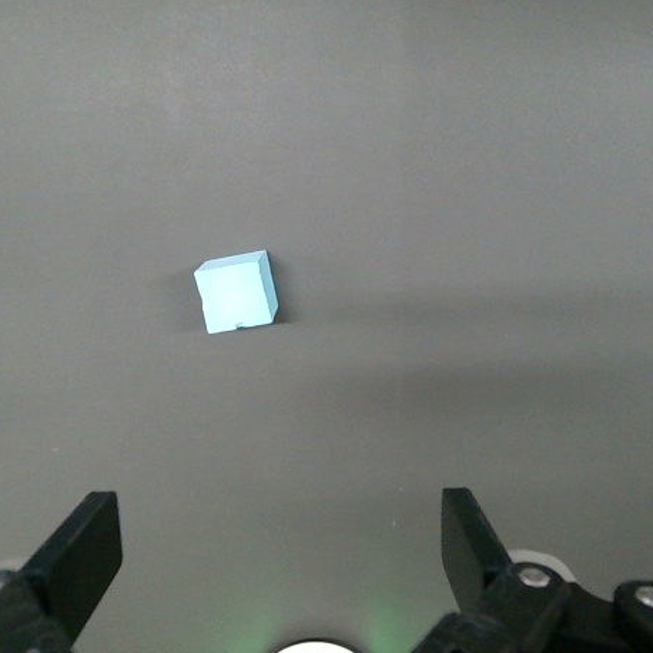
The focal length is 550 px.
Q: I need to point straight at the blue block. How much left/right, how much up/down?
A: 6.5 cm to the left and 6.0 cm up
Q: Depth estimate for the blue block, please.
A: 50.5 cm
